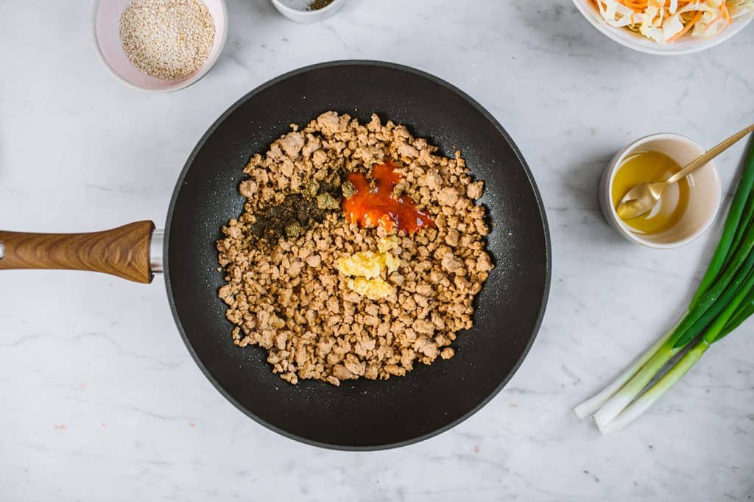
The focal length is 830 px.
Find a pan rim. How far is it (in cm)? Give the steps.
Position in the image: (528, 177)
Edge pixels: (202, 138), (519, 367)
Apparent size = sqrt((519 - 202)^2 + (367 - 138)^2) = 391 px
Real size: about 27.4 cm
Depth = focal length * real size / apparent size = 830 * 27.4 / 391 = 58.2 cm
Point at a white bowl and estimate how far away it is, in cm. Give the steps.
Position in the image: (696, 196)
Edge pixels: (599, 190), (721, 193)
Apparent size = sqrt((721 - 599)^2 + (193 - 190)^2) = 122 px
Real size: about 8.9 cm
Depth = focal length * real size / apparent size = 830 * 8.9 / 122 = 60.5 cm
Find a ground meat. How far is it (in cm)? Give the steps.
Position in the image: (308, 256)
Edge pixels: (238, 344), (466, 170)
Apparent size = sqrt((466 - 238)^2 + (344 - 170)^2) = 287 px
Real size: about 21.6 cm
Depth = focal length * real size / apparent size = 830 * 21.6 / 287 = 62.5 cm
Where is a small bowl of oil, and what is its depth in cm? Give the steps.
Position in the image: (674, 200)
Edge pixels: (610, 163), (714, 218)
Apparent size = sqrt((714 - 610)^2 + (218 - 163)^2) = 118 px
Real size: about 8.8 cm
Depth = focal length * real size / apparent size = 830 * 8.8 / 118 = 61.9 cm
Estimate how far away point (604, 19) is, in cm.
59.0
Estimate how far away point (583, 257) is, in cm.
64.3
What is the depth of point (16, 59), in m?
0.642
